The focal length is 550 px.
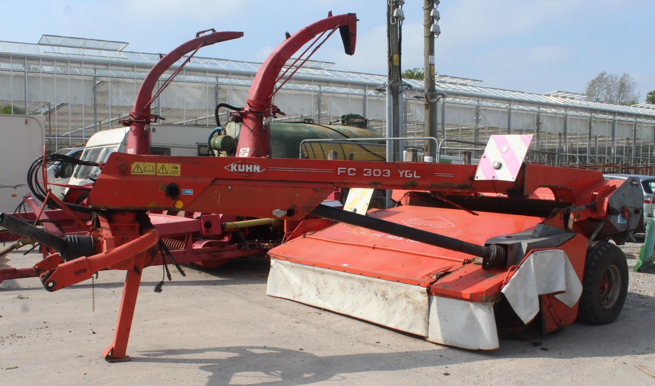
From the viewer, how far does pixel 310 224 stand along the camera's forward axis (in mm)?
6551

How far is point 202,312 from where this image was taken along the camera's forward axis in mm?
5480

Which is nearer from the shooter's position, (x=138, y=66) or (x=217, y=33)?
(x=217, y=33)

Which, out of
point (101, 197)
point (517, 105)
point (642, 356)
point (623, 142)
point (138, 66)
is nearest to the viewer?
point (101, 197)

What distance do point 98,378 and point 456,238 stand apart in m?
3.21

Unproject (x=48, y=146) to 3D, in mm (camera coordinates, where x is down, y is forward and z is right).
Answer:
(-1532, 18219, -9277)

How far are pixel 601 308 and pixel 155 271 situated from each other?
5.75 meters

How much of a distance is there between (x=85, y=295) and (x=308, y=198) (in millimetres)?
3561

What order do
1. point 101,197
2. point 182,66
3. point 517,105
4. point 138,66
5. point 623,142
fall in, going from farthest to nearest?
point 623,142 → point 517,105 → point 138,66 → point 182,66 → point 101,197

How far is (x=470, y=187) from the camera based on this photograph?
457 cm

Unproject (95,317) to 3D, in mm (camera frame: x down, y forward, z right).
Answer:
(1187, 5207, -2210)

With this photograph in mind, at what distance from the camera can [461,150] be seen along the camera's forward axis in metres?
8.30

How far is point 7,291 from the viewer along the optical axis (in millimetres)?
6469

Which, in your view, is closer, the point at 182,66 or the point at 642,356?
the point at 642,356

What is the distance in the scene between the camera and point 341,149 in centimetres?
1129

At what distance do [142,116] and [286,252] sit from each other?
572 centimetres

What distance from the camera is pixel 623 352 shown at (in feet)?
14.3

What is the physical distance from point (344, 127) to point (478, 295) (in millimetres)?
8899

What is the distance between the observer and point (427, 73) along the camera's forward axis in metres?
10.2

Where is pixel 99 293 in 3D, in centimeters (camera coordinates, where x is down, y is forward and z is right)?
(116, 629, -262)

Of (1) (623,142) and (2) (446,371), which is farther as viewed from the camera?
(1) (623,142)

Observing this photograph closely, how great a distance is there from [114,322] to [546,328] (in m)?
3.82

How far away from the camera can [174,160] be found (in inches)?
146
